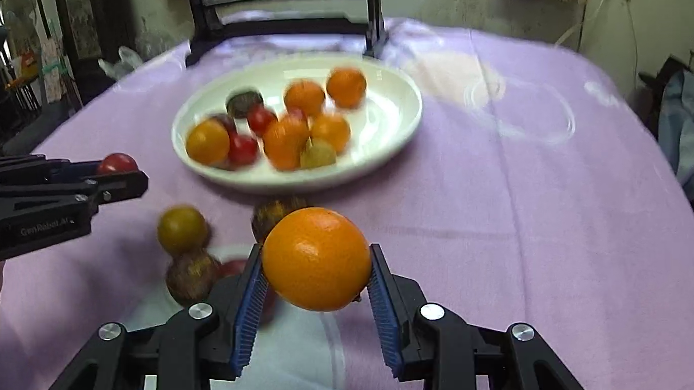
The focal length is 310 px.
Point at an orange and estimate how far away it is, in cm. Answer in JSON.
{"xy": [317, 262], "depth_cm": 9.5}
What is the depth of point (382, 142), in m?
0.282
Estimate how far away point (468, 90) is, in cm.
35.2
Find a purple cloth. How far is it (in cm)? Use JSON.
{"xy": [531, 202], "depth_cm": 21.6}
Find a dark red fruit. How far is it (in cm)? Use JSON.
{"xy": [114, 163], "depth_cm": 17.9}
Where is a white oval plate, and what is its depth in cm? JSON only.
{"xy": [385, 122], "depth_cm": 31.1}
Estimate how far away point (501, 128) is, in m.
0.291
